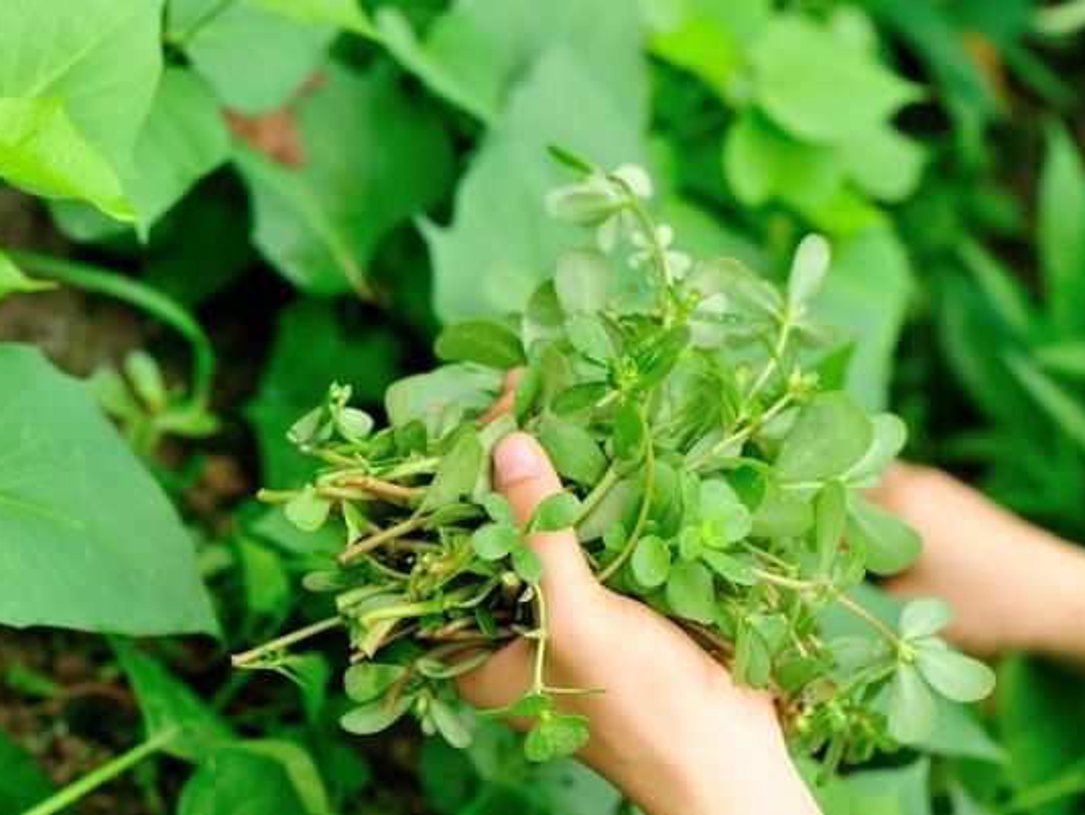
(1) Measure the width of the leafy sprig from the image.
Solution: 180 mm.
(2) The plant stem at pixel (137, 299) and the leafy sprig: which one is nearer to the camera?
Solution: The leafy sprig.
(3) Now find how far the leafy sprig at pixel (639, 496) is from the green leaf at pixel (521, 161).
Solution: 260 mm.
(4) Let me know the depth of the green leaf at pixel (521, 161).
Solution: 941 mm.
